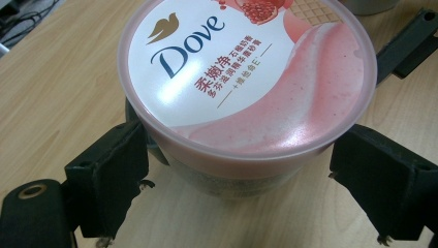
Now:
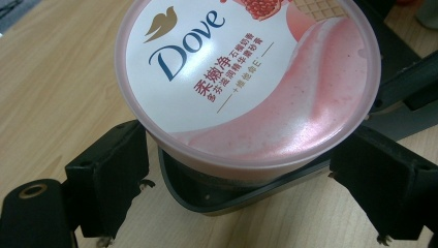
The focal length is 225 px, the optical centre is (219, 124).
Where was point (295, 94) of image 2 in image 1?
moved
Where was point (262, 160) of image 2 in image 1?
moved
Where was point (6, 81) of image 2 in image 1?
[19, 78]
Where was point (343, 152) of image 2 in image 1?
on the gripper
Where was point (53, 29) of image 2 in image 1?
[56, 36]
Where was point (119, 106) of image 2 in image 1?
[106, 90]
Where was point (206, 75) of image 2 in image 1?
moved
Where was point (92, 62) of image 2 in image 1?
[86, 59]
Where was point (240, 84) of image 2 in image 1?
moved
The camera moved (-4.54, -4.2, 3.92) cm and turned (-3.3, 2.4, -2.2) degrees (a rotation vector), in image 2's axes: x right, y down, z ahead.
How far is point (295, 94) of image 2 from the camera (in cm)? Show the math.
Same point in image 1: it moved, so can't triangulate
Depth by eye ≈ 6.8 cm
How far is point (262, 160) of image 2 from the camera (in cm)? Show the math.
Same point in image 1: it moved, so can't triangulate
Depth by eye ≈ 6.1 cm
